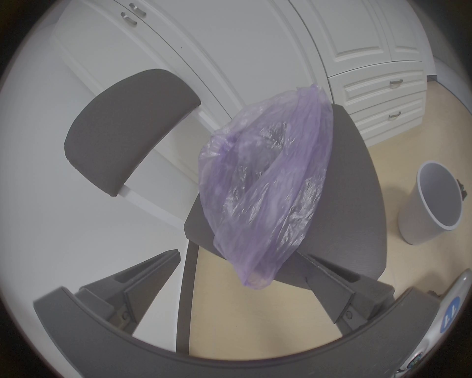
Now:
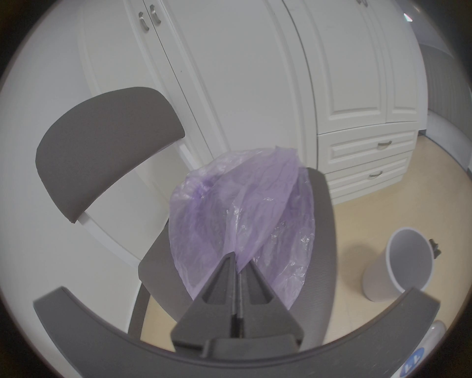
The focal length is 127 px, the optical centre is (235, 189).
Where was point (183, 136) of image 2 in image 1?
[199, 103]
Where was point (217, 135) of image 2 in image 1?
[231, 96]
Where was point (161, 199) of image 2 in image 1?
[189, 173]
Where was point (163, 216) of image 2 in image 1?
[193, 192]
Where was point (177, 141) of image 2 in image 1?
[195, 109]
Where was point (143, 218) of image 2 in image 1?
[176, 197]
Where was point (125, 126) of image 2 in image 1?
[146, 103]
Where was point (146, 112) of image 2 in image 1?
[160, 88]
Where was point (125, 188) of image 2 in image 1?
[153, 173]
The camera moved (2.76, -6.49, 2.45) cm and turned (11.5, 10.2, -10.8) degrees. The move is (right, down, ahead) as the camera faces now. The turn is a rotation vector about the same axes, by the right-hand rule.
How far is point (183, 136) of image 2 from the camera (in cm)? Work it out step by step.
Match in image 1: (199, 103)
Lens distortion: too large to triangulate
Estimated depth ≈ 37.0 cm
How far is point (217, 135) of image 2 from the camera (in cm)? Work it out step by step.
Match in image 1: (231, 96)
Lens distortion: too large to triangulate
Estimated depth ≈ 42.0 cm
